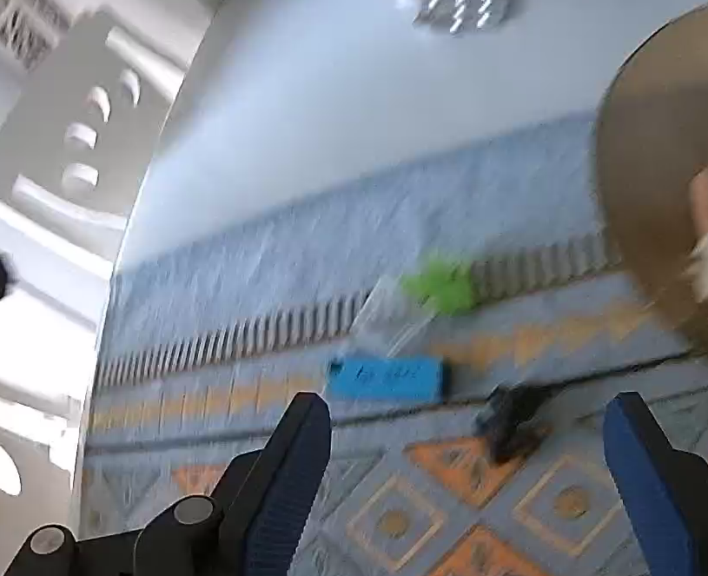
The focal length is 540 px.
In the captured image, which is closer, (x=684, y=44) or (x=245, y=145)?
(x=684, y=44)

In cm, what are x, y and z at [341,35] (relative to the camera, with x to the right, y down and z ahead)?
(-2.2, -27.0, 53.5)

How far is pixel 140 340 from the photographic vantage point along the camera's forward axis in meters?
0.461

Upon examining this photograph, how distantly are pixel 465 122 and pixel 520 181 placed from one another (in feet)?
0.260

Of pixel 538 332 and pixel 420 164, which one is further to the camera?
pixel 420 164

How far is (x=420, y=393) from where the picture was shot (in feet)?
0.950

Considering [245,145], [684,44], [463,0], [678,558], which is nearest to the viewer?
[678,558]

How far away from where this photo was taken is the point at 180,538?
74mm

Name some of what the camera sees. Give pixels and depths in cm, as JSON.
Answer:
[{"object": "small dark toy", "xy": [515, 417], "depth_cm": 25.0}, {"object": "patterned mat", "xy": [544, 527], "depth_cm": 23.4}, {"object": "flat blue block", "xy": [388, 377], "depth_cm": 30.4}, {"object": "brown bowl", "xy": [665, 102], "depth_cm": 25.1}]

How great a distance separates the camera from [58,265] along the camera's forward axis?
0.707 meters

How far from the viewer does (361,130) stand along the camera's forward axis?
43.5 centimetres

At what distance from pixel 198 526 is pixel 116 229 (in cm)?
70.7

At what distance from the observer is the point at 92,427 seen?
0.448 meters

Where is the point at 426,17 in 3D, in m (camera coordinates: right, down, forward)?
(0.061, -0.258, 0.464)

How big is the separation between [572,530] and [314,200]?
30.2 centimetres

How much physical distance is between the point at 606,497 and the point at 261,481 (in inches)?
8.01

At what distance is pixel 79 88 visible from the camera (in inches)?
26.54

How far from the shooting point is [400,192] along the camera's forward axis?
37.9 cm
